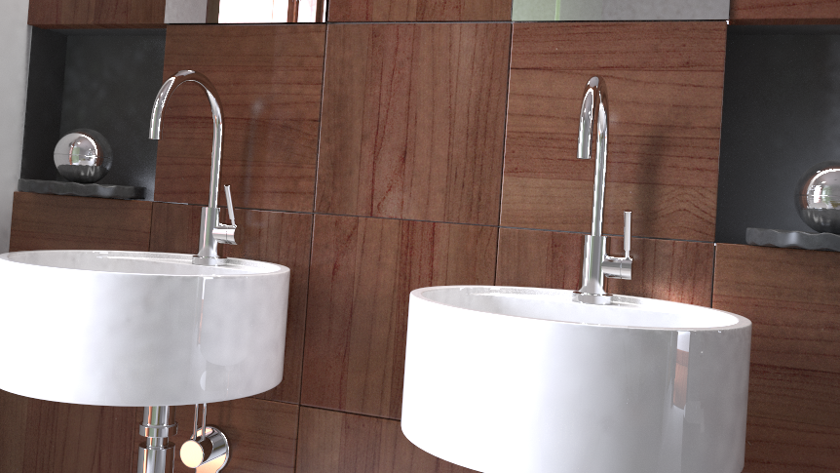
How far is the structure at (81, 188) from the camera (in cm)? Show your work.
Endpoints: (18, 185), (144, 193)
True span ≈ 23.3 cm
Span in the image = sqrt((144 - 18)^2 + (193 - 185)^2) = 126 px
Focal length ≈ 860 px
Depth = focal length * true span / span in the image = 860 * 23.3 / 126 = 159.0 cm
